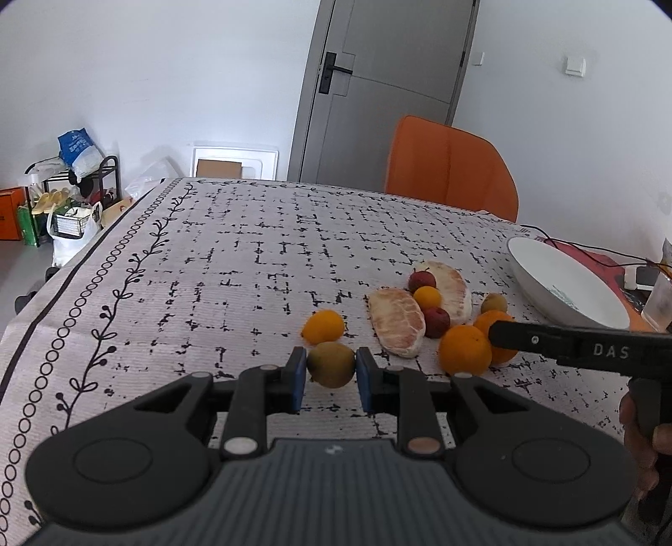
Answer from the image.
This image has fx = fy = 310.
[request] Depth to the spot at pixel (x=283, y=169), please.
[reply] Roughly 165.3 cm.
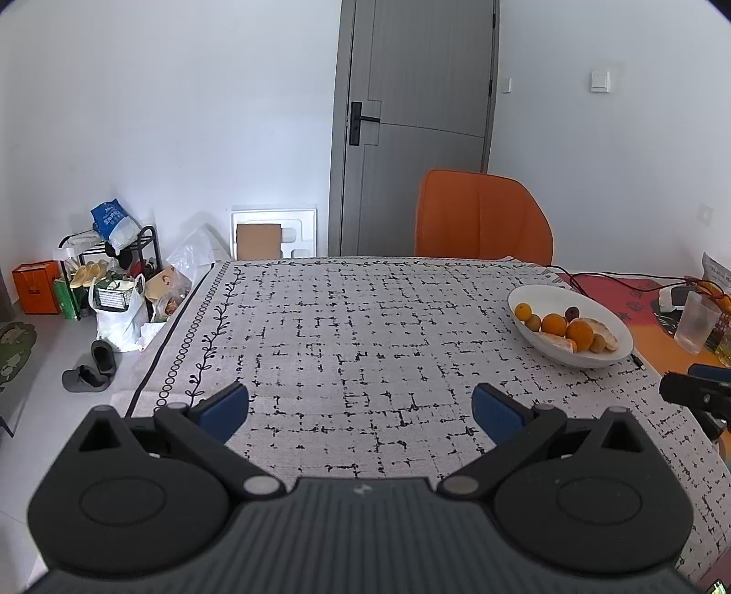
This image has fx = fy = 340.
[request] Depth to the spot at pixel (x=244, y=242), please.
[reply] Roughly 174.9 cm.
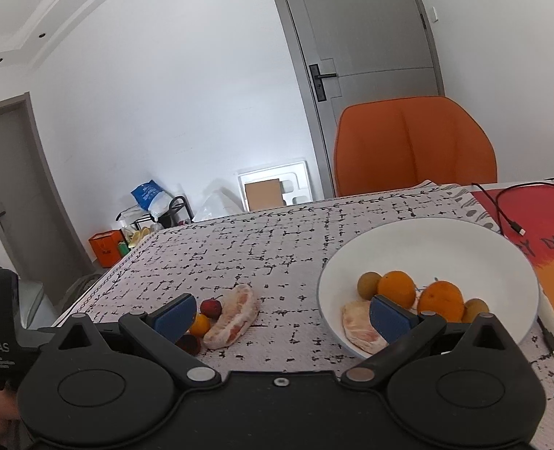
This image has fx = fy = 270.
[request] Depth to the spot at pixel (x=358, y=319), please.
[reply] Roughly 19.8 cm.
